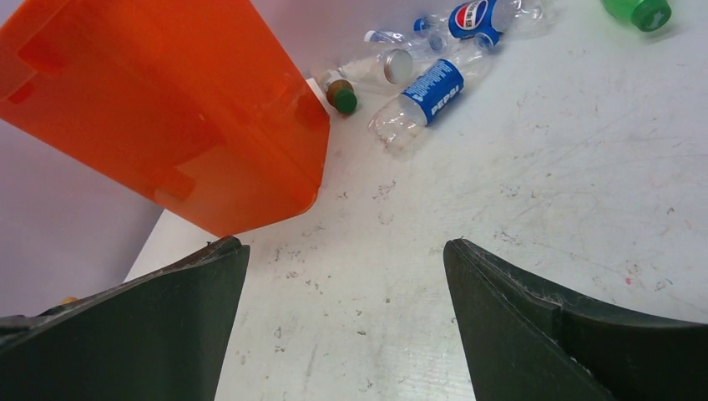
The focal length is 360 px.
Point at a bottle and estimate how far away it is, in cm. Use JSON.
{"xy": [399, 121], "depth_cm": 49.5}
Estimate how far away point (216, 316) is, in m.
0.117
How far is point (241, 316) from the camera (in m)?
0.506
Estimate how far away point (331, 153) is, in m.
0.614
